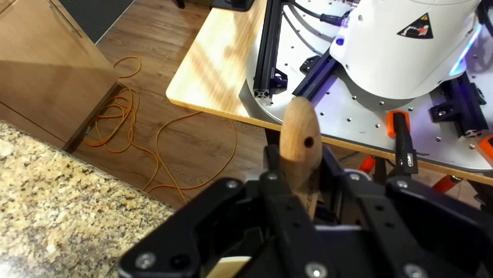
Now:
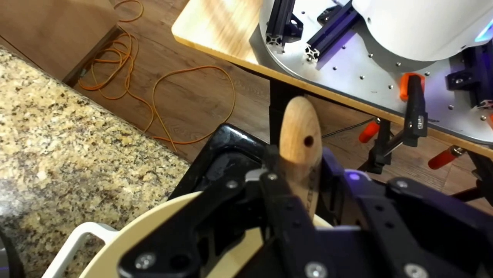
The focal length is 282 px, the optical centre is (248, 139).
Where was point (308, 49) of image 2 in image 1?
[294, 99]
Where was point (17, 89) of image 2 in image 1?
[25, 165]
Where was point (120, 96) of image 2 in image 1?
[124, 149]
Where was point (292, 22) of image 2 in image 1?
[276, 76]
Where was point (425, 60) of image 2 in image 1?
[405, 97]
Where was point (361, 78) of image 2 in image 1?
[348, 120]
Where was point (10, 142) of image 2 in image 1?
[20, 218]
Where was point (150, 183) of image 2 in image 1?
hidden
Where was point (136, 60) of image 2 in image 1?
[138, 112]
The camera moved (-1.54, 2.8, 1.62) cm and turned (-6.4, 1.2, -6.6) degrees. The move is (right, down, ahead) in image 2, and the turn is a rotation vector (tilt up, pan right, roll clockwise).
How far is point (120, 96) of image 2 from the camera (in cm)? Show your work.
Same point in image 1: (124, 149)
Lens distortion: small
Corrected for the turn = (124, 149) rotated by (6.4, -1.2, 6.6) degrees = (118, 103)
Disparity in y = 103 - 96 = 7 px, too small to triangulate
Depth: about 145.7 cm
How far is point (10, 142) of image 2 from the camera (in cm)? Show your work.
Same point in image 1: (20, 218)
Lens distortion: small
Corrected for the turn = (20, 218) rotated by (6.4, -1.2, 6.6) degrees = (9, 159)
Disparity in y = 159 - 142 = 17 px
Pixels from centre = 159 - 139 = 20 px
Depth = (focal length * move down - pixels from centre * move ahead) / disparity = (282 * 2.8 - 20 * 1.62) / 17 = (789.6 - 32.4) / 17 = 757.2 / 17 = 44.5 cm
